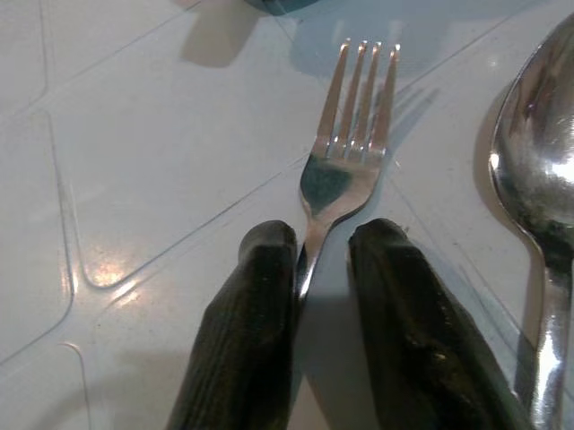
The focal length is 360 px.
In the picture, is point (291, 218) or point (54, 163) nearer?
point (291, 218)

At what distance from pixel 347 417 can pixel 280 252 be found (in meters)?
0.040

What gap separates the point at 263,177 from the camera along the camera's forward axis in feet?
0.385

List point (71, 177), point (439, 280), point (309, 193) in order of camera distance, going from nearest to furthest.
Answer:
point (439, 280) → point (309, 193) → point (71, 177)

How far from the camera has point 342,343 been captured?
0.089 m

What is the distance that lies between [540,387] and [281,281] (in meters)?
0.062

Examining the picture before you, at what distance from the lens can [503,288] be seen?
0.090 metres

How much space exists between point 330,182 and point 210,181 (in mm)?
40

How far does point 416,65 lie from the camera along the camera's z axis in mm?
126

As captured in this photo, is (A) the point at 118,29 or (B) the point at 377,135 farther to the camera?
(A) the point at 118,29

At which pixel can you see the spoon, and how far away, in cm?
(538, 180), 9.4 cm

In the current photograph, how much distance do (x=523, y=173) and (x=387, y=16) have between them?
0.262 ft

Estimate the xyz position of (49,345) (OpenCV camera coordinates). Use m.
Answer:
(-0.069, 0.040, 0.106)

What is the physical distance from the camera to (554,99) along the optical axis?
0.098 meters

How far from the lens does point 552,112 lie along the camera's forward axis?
0.317 ft

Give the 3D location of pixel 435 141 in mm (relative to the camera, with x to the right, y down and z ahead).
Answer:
(45, -21, 112)

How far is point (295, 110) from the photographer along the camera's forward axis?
126mm

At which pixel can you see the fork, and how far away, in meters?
(349, 161), 0.112 meters

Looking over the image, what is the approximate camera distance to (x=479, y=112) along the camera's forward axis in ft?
0.373
